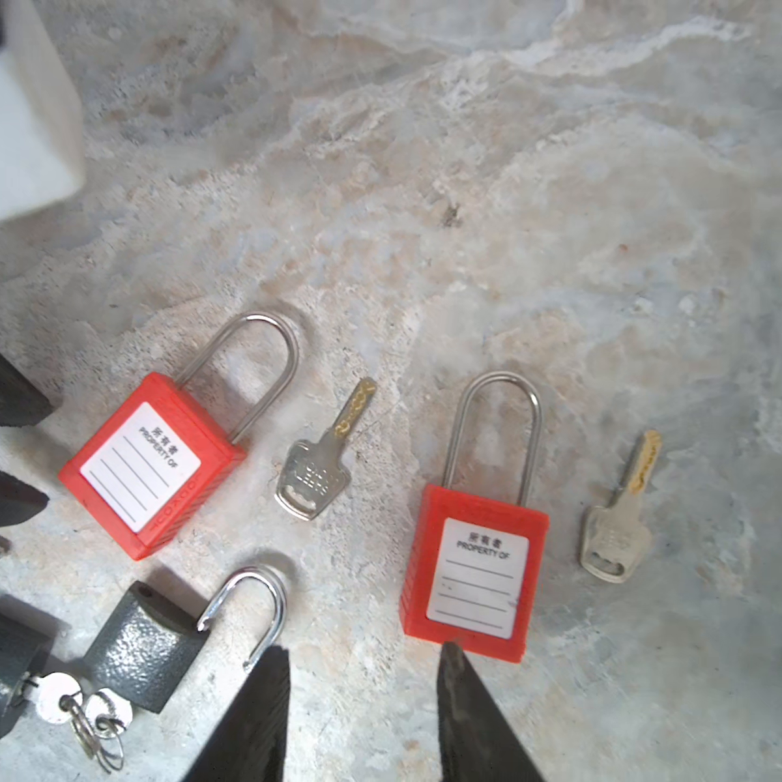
### Would the gripper be described as being to the right of the grey padlock at (148, 650)? True or false?
true

### Is the key at (324, 460) on the right-hand or left-hand side of the grey padlock at (148, 650) in this picture?
right

### Does the gripper overshoot the grey padlock at (148, 650) with its fingertips when it advances 2cm in its pointing direction? True or false?
false

### If the robot picked up the grey padlock at (148, 650) and carried it over to the key at (324, 460), would it move up or down in the image?
up

